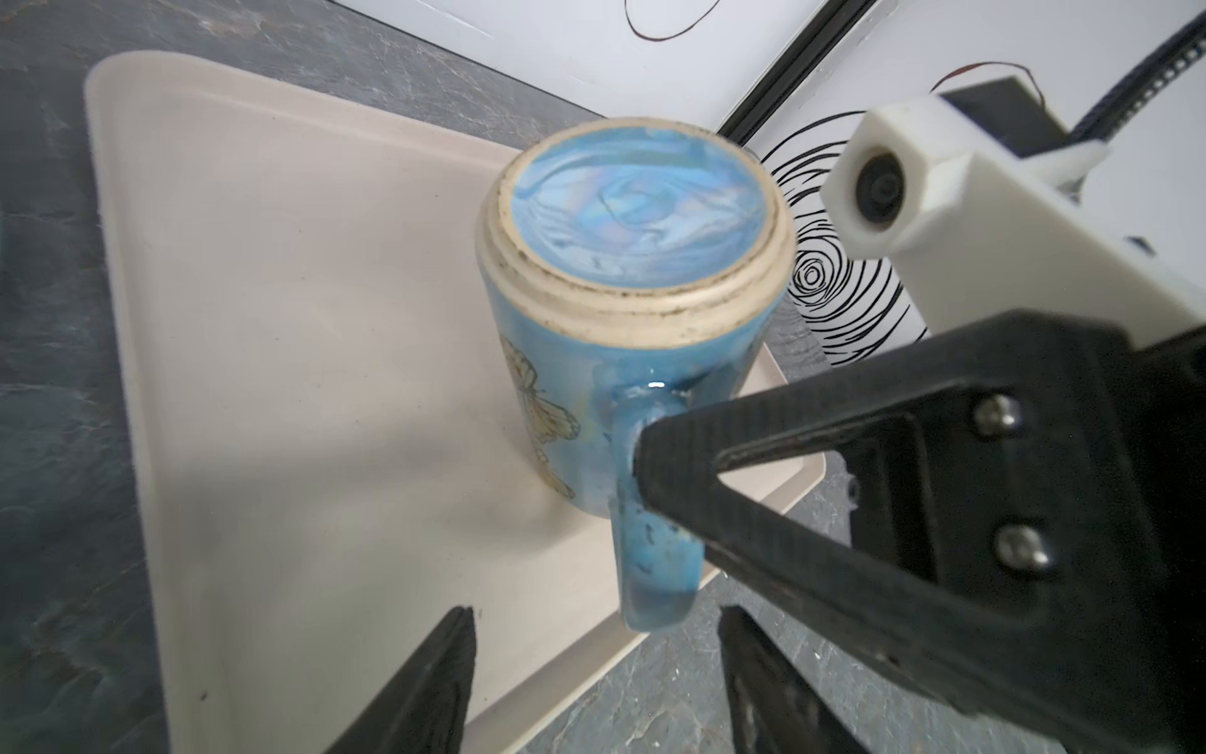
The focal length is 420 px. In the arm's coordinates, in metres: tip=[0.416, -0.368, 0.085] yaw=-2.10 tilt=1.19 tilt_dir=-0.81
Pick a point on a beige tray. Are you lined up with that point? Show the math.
Beige tray: pixel (261, 261)
Where the gripper would land if lowered vertically: (467, 661)
Gap right in the image ≈ -0.105 m
Gap up in the image ≈ 0.117 m
Image right, in the arm's axes = (cos(yaw), sin(yaw)) = (cos(-2.10), sin(-2.10)) = (-0.505, -0.863)
Image up, in the arm's axes = (-sin(yaw), cos(yaw)) = (0.863, -0.505)
Move = gap right · image right + gap up · image up = -0.105 · (-0.505, -0.863) + 0.117 · (0.863, -0.505) = (0.154, 0.032) m
New position = tip + move = (0.416, -0.368) + (0.154, 0.032) = (0.570, -0.336) m
Length of the move = √(0.154² + 0.032²) = 0.157 m
Lined up (within 0.02 m)? 0.157 ≥ 0.02, so no
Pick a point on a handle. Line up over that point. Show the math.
Handle: pixel (646, 555)
Where the gripper would land if lowered vertically: (467, 661)
Gap right in the image ≈ 0.000 m
Gap up in the image ≈ 0.010 m
Image right, in the arm's axes = (cos(yaw), sin(yaw)) = (cos(-2.10), sin(-2.10)) = (-0.505, -0.863)
Image up, in the arm's axes = (-sin(yaw), cos(yaw)) = (0.863, -0.505)
Move = gap right · image right + gap up · image up = 0.000 · (-0.505, -0.863) + 0.010 · (0.863, -0.505) = (0.009, -0.005) m
New position = tip + move = (0.416, -0.368) + (0.009, -0.005) = (0.425, -0.373) m
Length of the move = √(0.009² + (-0.005)²) = 0.010 m
Lined up already (within 0.02 m)? 0.010 < 0.02, so yes
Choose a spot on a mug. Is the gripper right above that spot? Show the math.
Mug: pixel (627, 327)
Where the gripper would land if lowered vertically: (467, 661)
Gap right in the image ≈ -0.019 m, after correcting for the viewing angle (in raw pixels, the point is right of the landing spot)
Gap up in the image ≈ 0.046 m
Image right, in the arm's axes = (cos(yaw), sin(yaw)) = (cos(-2.10), sin(-2.10)) = (-0.505, -0.863)
Image up, in the arm's axes = (-sin(yaw), cos(yaw)) = (0.863, -0.505)
Move = gap right · image right + gap up · image up = -0.019 · (-0.505, -0.863) + 0.046 · (0.863, -0.505) = (0.049, -0.007) m
New position = tip + move = (0.416, -0.368) + (0.049, -0.007) = (0.465, -0.375) m
Length of the move = √(0.049² + (-0.007)²) = 0.049 m
Lined up (within 0.02 m)? 0.049 ≥ 0.02, so no
